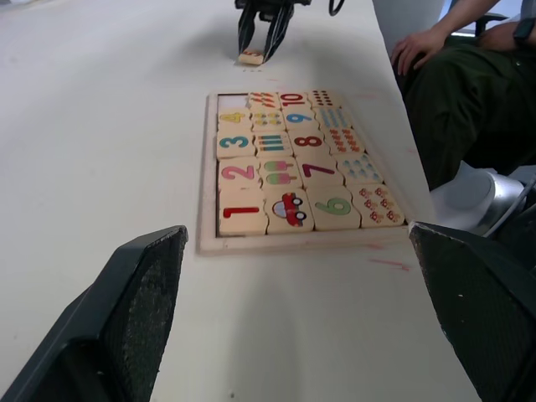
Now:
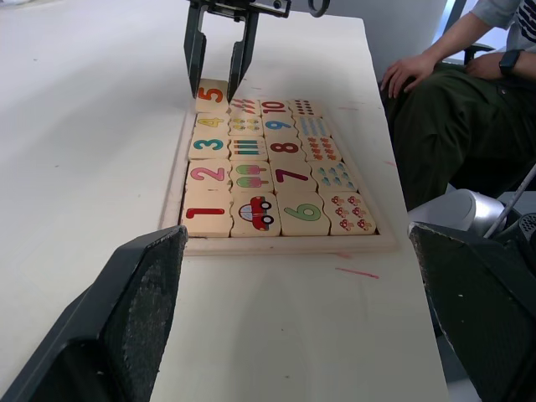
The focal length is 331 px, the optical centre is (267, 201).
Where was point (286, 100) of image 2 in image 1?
[304, 92]
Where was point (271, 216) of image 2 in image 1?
[304, 212]
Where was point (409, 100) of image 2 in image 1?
[419, 78]
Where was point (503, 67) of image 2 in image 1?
[517, 38]
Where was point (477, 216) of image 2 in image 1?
[497, 196]
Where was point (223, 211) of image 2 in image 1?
[257, 209]
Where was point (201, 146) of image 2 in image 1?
[227, 144]
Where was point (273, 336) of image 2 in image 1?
[318, 327]
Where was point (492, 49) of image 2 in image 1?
[505, 18]
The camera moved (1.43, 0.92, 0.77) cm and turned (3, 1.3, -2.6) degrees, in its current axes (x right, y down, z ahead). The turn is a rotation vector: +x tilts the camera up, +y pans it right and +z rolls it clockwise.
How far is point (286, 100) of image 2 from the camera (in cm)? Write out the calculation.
Match in image 1: (304, 92)
Lens distortion: small
With the camera's turn undone = (304, 92) rotated by (-3, -1.3, 2.6) degrees = (300, 113)
Disparity in x = 300 − 286 = 14 px
Pixels from centre = 300 − 267 = 33 px
Depth = (focal length × move right − pixels from centre × move ahead) ÷ disparity = (331 × 1.43 − 33 × 0.77) ÷ 14 = (473.33 − 25.41) ÷ 14 = 447.92 ÷ 14 = 32.0 cm
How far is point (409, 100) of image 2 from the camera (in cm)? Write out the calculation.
Match in image 1: (419, 78)
Lens distortion: small
With the camera's turn undone = (419, 78) rotated by (-3, -1.3, 2.6) degrees = (412, 105)
Disparity in y = 105 − 100 = 5 px, too small to triangulate
Estimated depth ≈ 91.3 cm
